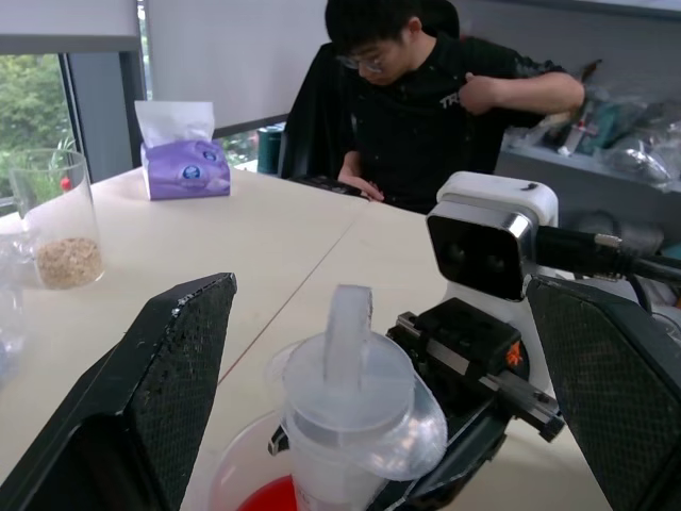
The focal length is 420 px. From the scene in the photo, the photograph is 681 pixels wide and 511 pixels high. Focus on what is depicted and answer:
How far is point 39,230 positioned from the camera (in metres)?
0.376

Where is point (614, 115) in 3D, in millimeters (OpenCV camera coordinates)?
(915, -483, 1383)

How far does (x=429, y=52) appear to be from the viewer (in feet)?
2.976

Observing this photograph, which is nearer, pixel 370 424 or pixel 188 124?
pixel 370 424

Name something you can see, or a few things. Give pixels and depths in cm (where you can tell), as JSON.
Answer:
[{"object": "clear syringe", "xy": [347, 395]}, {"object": "person", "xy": [447, 101], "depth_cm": 93.2}]

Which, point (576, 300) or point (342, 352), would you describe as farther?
point (342, 352)

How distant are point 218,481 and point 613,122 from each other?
1652 millimetres

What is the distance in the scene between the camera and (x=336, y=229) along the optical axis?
1.947ft

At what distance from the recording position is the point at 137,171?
653 mm

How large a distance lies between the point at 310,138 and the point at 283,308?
2.911 ft

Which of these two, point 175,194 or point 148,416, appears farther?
point 175,194

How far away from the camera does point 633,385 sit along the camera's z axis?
0.065 metres

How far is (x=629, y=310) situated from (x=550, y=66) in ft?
3.282

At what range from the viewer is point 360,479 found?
0.115 m

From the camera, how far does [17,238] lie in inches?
12.63

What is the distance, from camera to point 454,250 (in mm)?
178

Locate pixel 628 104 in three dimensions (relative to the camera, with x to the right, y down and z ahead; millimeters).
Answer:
(941, -507, 1352)

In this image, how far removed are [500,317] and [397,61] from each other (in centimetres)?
82.3
